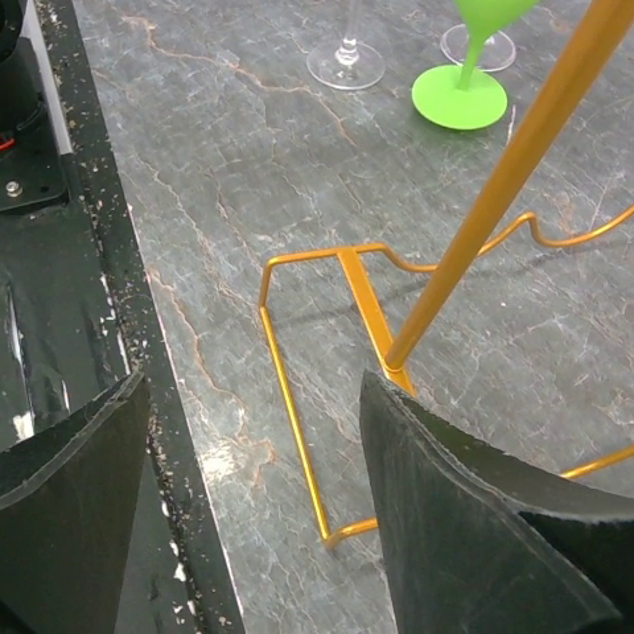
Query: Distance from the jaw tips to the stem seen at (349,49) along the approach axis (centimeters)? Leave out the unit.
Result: 40.1
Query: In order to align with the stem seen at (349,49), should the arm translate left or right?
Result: right
